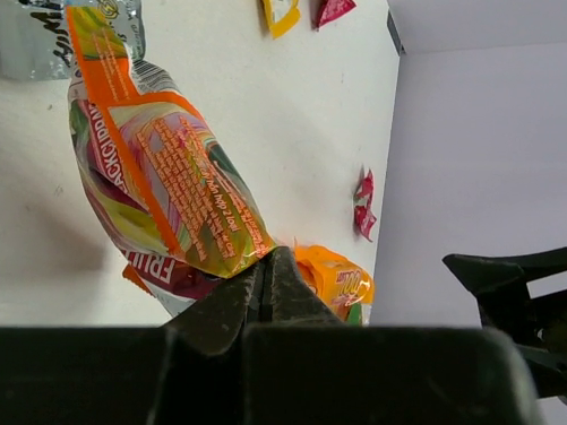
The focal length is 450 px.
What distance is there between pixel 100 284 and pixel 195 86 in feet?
0.530

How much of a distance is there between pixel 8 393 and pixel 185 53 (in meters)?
0.326

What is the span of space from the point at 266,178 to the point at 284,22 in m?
0.152

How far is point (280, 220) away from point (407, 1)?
53.4 cm

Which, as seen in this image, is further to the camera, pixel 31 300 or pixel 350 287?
pixel 350 287

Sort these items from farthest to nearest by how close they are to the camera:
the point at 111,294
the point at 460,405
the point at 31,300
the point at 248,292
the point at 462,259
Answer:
the point at 462,259, the point at 111,294, the point at 31,300, the point at 248,292, the point at 460,405

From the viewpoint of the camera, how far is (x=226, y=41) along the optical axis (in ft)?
1.214

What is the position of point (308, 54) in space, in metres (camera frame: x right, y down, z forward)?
(0.029, -0.182, 0.509)

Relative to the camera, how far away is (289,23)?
0.434m

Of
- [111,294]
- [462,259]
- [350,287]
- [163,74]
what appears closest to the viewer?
[163,74]

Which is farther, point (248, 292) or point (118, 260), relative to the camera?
point (118, 260)

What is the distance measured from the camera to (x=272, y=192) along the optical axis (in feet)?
1.499

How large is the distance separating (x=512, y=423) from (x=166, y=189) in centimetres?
11.3

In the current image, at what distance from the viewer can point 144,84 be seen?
14.5cm

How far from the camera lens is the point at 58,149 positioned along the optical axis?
242mm

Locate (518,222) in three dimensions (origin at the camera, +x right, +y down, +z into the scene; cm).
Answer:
(41.3, 1.7, 77.2)

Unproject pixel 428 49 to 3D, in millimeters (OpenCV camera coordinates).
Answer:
(298, -336, 902)

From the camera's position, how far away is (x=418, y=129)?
88.9cm

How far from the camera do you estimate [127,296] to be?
29.4 centimetres

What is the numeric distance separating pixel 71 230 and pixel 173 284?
0.468 feet

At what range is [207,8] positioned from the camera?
0.344 m

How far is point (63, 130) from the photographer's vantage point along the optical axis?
9.60 inches

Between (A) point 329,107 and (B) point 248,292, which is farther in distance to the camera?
(A) point 329,107
